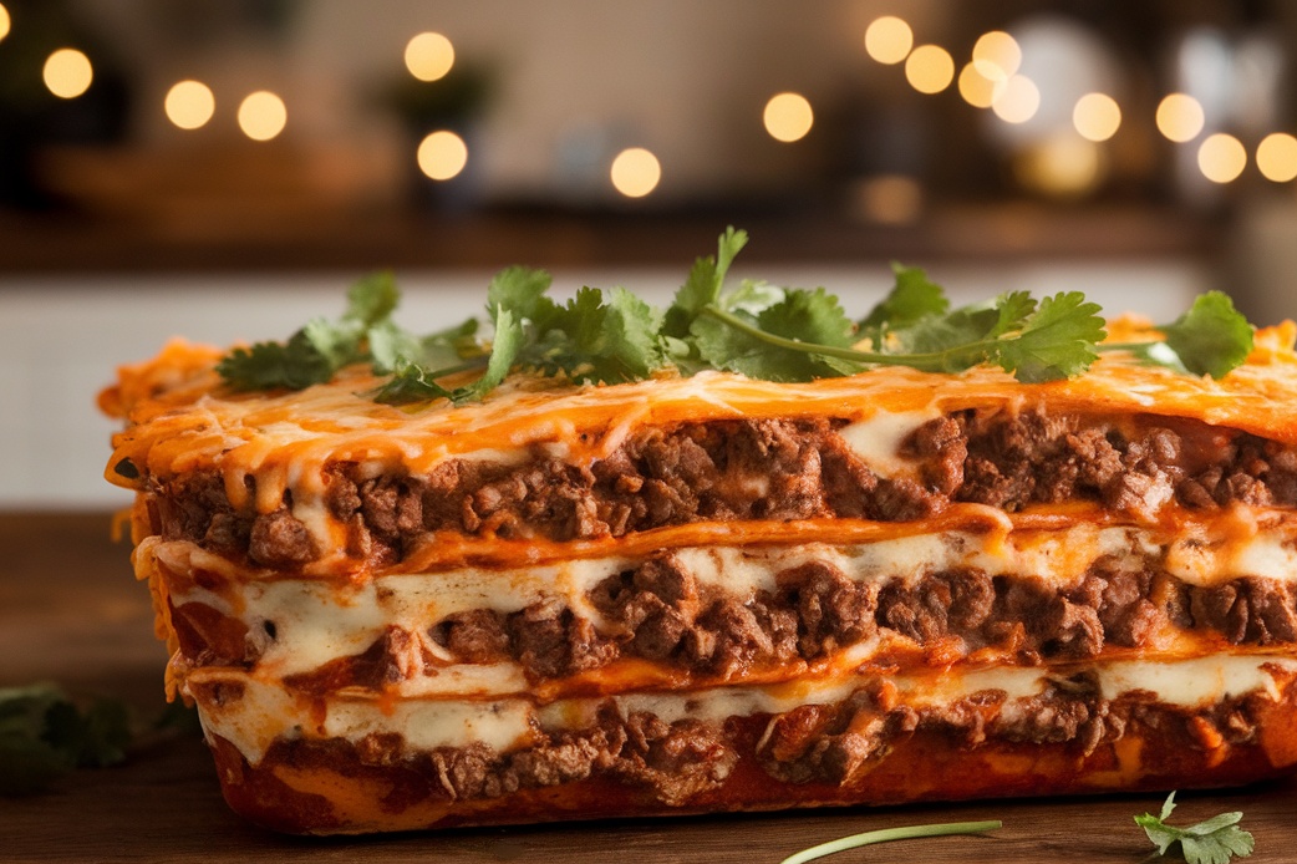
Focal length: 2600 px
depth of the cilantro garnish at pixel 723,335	46.4 centimetres.
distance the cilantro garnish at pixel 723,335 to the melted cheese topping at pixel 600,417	3.9 centimetres.
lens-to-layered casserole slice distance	44.8 centimetres.
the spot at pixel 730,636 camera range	44.4 centimetres.
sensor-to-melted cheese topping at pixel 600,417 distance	43.4 centimetres.
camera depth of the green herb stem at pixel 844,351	45.6 centimetres.
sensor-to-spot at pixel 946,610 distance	45.3 centimetres.
